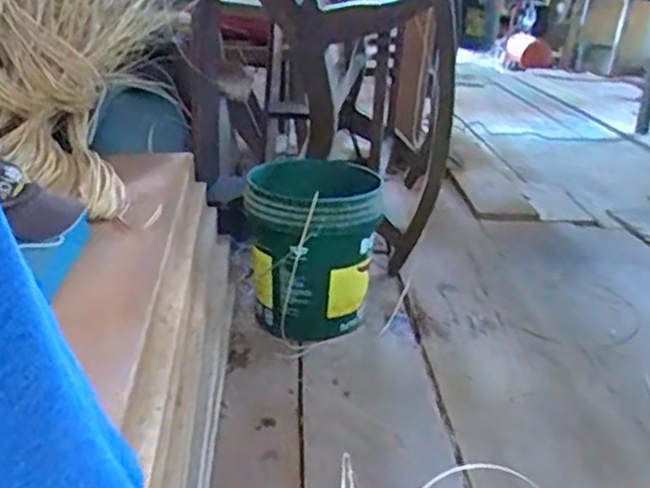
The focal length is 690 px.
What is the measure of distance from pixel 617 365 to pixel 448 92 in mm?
863

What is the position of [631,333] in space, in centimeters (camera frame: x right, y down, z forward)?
(72.7, 21.3, 164.2)

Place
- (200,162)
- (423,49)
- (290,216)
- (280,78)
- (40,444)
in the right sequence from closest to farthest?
(40,444), (290,216), (200,162), (423,49), (280,78)

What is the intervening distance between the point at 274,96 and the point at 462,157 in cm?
75.6

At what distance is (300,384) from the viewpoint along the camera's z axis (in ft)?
4.370

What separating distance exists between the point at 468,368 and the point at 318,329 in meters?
0.326

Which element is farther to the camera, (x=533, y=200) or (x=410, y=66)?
(x=533, y=200)

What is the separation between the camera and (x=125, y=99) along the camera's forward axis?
158.6cm

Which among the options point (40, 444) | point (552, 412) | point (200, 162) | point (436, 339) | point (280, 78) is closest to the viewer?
point (40, 444)

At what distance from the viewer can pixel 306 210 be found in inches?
52.98

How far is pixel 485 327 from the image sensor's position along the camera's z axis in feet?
5.126

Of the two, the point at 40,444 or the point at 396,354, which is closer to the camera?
the point at 40,444

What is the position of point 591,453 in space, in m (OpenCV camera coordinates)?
(0.435, 0.341, 1.127)

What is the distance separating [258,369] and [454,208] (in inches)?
48.73

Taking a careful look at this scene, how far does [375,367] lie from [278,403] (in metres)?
0.245

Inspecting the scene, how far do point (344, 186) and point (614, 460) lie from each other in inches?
28.88

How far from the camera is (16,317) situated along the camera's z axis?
8.50 inches

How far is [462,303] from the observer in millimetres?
1696

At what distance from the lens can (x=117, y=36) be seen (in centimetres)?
158.0

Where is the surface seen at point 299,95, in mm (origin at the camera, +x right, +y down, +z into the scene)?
(-84, -487, 2257)

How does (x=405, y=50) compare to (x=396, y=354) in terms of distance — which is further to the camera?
(x=405, y=50)

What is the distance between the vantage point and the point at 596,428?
3.837ft

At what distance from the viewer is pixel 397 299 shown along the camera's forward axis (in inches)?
66.24
